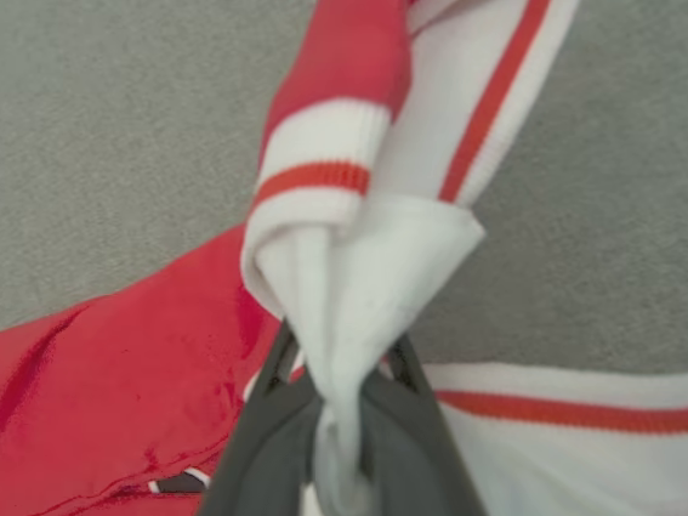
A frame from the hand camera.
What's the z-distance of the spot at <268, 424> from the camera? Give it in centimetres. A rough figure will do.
Looks like 8 centimetres.

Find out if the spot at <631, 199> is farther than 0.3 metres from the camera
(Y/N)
N.

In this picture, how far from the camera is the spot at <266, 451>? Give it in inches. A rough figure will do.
It's 3 inches away.

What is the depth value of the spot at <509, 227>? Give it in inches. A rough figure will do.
About 8 inches.

